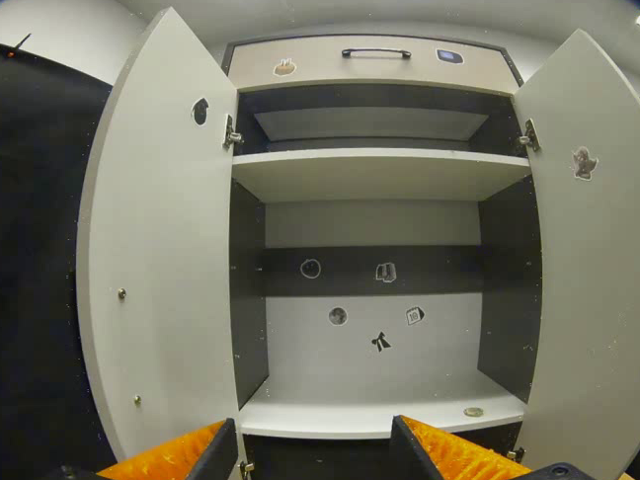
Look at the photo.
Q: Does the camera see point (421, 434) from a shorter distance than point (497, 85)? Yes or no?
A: Yes.
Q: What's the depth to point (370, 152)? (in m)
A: 0.421
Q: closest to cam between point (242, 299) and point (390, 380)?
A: point (242, 299)
